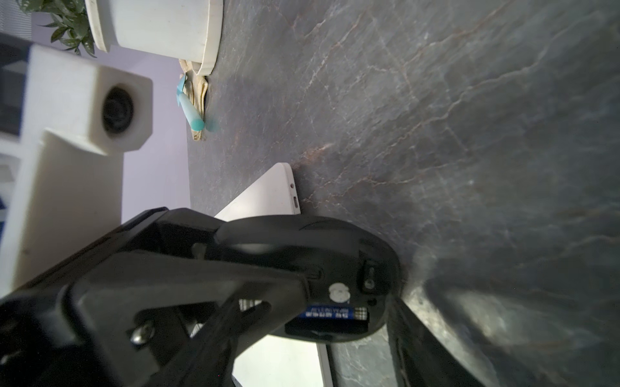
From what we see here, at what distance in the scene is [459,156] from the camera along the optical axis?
0.285 feet

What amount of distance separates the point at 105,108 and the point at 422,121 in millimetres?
121

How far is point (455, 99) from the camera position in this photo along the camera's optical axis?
0.087 m

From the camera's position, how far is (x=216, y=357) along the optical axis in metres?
0.079

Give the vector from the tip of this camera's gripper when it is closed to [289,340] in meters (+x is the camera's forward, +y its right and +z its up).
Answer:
(0.079, -0.019, -0.064)

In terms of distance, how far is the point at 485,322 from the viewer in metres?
0.082

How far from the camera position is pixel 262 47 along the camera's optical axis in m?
0.219

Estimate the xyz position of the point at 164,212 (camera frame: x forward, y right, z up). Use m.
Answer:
(0.126, -0.086, -0.013)

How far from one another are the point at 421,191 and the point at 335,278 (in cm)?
5.4

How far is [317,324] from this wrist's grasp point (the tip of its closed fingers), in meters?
0.017

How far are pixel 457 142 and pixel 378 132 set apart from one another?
0.038 metres

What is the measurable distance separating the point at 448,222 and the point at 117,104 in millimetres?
132

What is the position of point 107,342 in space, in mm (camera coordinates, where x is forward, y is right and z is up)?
(72, -68, -48)

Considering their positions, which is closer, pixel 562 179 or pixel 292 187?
pixel 562 179

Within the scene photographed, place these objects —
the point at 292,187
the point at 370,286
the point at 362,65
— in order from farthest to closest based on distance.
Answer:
the point at 292,187 → the point at 362,65 → the point at 370,286

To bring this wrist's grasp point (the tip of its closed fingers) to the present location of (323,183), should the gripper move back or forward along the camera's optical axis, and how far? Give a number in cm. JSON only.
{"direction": "forward", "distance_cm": 5.8}

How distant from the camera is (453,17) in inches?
3.42

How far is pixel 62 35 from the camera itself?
27.1 centimetres

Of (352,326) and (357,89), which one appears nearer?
(352,326)

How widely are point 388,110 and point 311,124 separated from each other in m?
0.063

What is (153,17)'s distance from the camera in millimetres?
276

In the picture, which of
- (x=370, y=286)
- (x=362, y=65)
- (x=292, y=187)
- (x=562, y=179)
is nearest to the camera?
(x=562, y=179)

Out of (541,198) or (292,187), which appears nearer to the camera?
(541,198)

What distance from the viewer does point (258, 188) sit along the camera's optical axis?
209 mm

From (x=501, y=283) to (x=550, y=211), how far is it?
1.10 inches

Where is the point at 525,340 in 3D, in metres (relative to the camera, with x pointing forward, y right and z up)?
(0.074, 0.072, -0.048)

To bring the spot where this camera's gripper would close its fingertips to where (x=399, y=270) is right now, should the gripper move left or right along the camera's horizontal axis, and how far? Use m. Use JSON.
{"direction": "right", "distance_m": 0.040}
